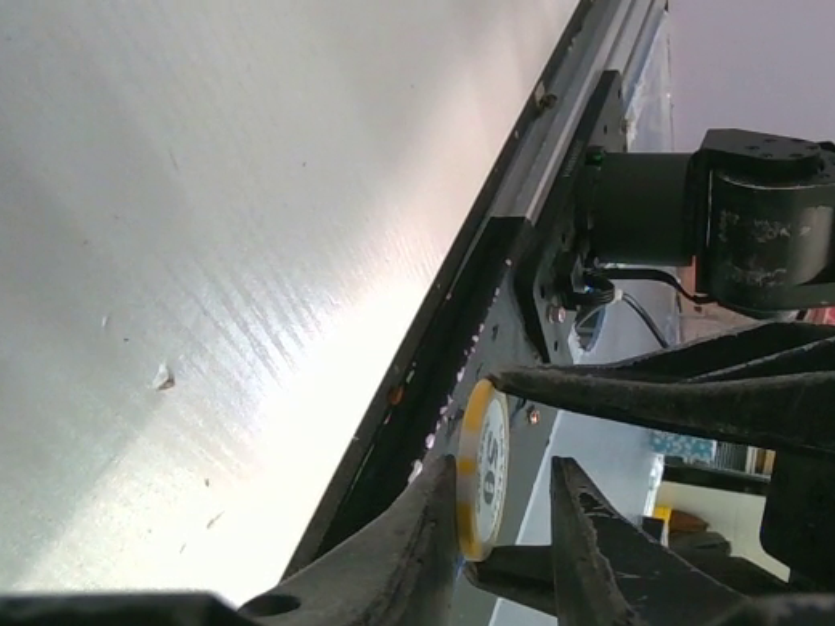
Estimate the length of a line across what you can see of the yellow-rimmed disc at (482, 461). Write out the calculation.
Actual span ≈ 3.7 cm
Endpoints: (482, 381), (482, 559)
Apparent span = 559 - 381 = 178 px
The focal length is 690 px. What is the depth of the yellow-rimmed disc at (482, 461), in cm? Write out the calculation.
Distance from the camera = focal length · actual span / apparent span = 690 · 3.7 / 178 = 14.3 cm
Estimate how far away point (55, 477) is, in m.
0.128
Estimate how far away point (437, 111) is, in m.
0.249
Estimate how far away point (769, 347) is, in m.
0.164
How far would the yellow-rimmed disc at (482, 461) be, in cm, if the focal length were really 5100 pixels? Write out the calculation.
Distance from the camera = focal length · actual span / apparent span = 5100 · 3.7 / 178 = 106.0 cm
